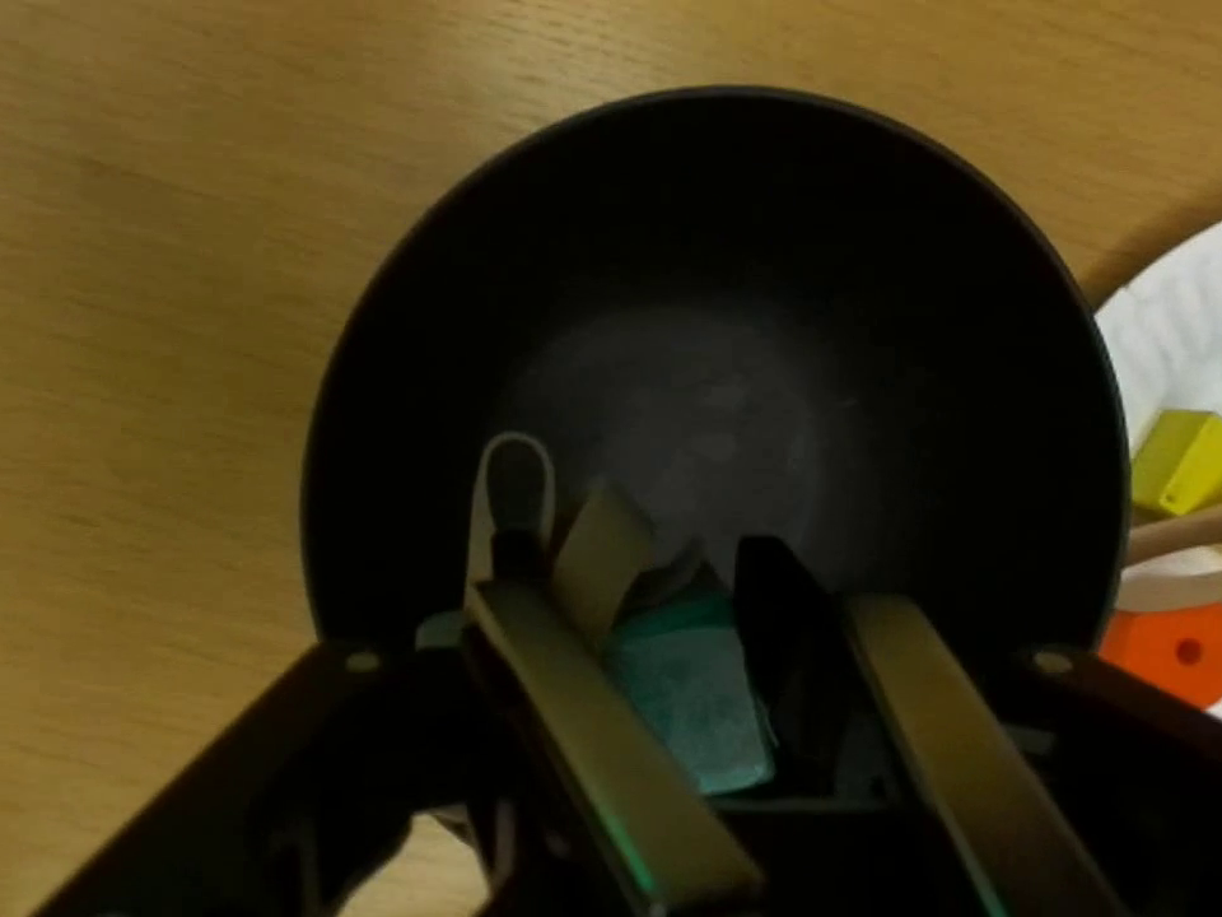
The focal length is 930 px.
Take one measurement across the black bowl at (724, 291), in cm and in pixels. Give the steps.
Real span ≈ 15.7 cm
Edges: (331, 362), (1113, 379)
Span in the image = √((1113 − 331)² + (379 − 362)²) = 782 px
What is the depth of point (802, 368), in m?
0.248
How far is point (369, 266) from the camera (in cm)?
24.8
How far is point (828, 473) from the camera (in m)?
0.252
